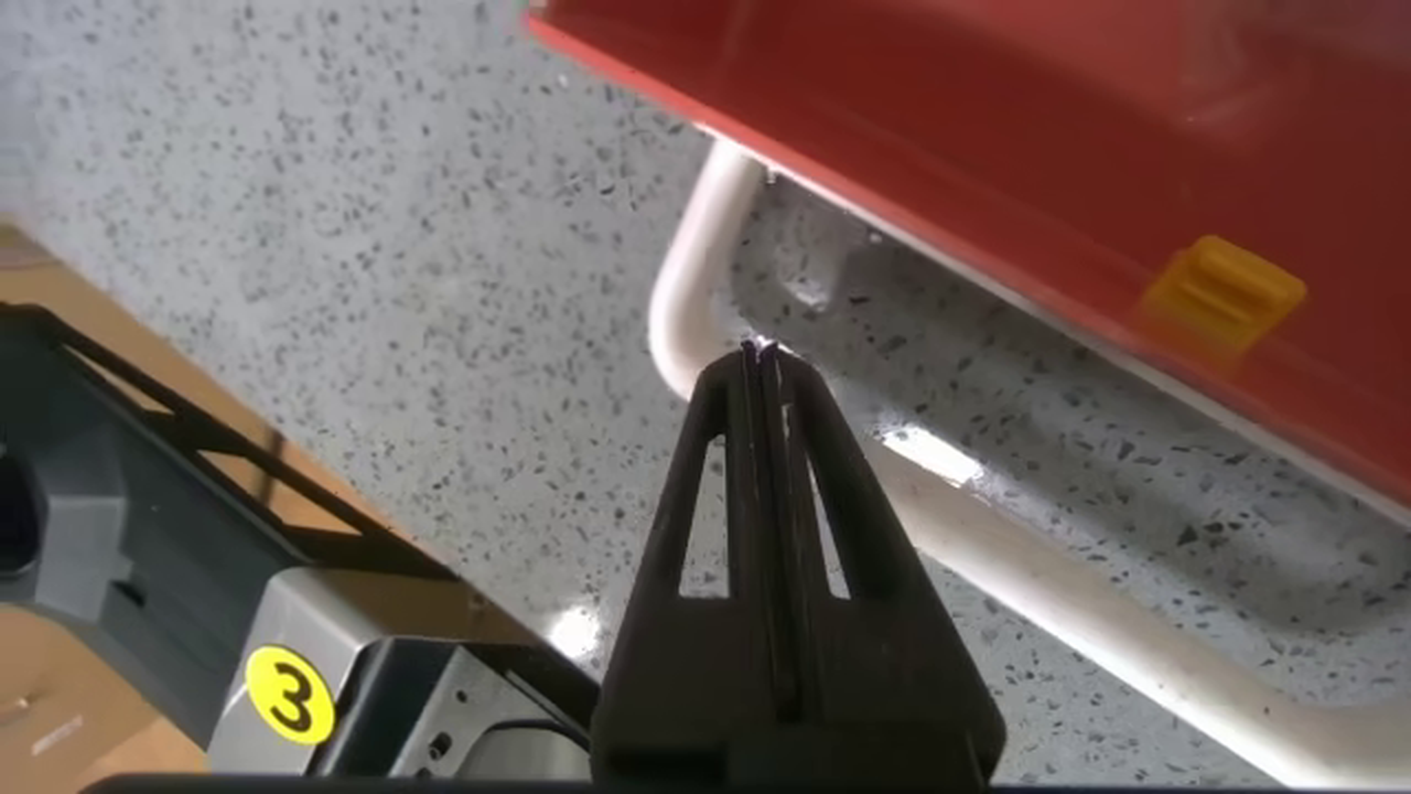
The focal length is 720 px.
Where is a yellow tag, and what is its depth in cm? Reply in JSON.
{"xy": [292, 698], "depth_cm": 31.3}
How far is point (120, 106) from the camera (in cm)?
21.6
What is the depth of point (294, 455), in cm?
24.2
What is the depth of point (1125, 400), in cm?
13.8
